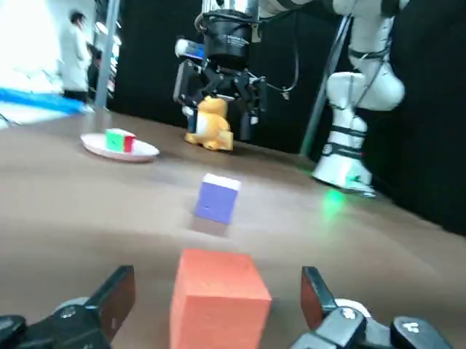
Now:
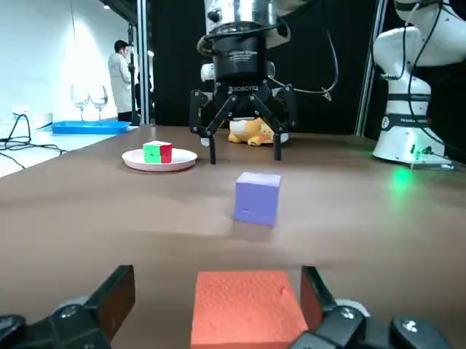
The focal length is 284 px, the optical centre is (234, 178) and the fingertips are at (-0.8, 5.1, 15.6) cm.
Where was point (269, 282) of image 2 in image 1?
[239, 261]
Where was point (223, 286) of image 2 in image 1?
[206, 258]
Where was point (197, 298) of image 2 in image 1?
[187, 266]
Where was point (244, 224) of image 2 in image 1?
[203, 219]
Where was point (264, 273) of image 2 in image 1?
[235, 255]
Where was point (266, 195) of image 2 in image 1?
[226, 197]
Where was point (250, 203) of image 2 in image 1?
[211, 201]
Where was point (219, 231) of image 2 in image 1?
[180, 224]
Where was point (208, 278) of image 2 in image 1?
[192, 253]
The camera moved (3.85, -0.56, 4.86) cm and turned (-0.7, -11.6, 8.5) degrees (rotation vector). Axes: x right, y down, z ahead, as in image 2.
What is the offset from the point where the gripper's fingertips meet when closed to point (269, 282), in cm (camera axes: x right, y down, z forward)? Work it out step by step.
Same point in image 1: (239, 261)
Lens distortion: small
With the camera's turn undone = (239, 261) rotated by (0.7, 11.6, -8.5) degrees = (310, 254)
Parallax in x = 310 - 269 = 41 px
Pixels from centre = 310 - 234 = 76 px
Depth = (focal length × move right - pixels from centre × move ahead) / parallax = (284 × 3.85 - 76 × 4.86) / 41 = (1093.4 - 369.36) / 41 = 724.04 / 41 = 17.7 cm
Right of the camera = (x - centre x) × depth / focal length = (269 - 234) × 17.7 / 284 = 2.2 cm
Down from the camera = (y - centre y) × depth / focal length = (282 - 178) × 17.7 / 284 = 6.5 cm
From the fingertips = (right, down, depth) - fingertips = (2.2, 6.5, 17.7) - (-0.8, 5.1, 15.6) = (3.0, 1.4, 2.1) cm
Between the fingers? no
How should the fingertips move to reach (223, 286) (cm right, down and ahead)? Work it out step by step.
Same point in image 1: (206, 258)
Lens distortion: small
With the camera's turn undone = (206, 258) rotated by (0.7, 11.6, -8.5) degrees = (275, 254)
Parallax in x = 275 - 223 = 52 px
Pixels from centre = 275 - 234 = 41 px
Depth = (focal length × move right - pixels from centre × move ahead) / parallax = (284 × 3.85 - 41 × 4.86) / 52 = (1093.4 - 199.26) / 52 = 894.14 / 52 = 17.2 cm
Right of the camera = (x - centre x) × depth / focal length = (223 - 234) × 17.2 / 284 = -0.7 cm
Down from the camera = (y - centre y) × depth / focal length = (286 - 178) × 17.2 / 284 = 6.5 cm
From the fingertips = (right, down, depth) - fingertips = (-0.7, 6.5, 17.2) - (-0.8, 5.1, 15.6) = (0.1, 1.4, 1.6) cm
Between the fingers? maybe
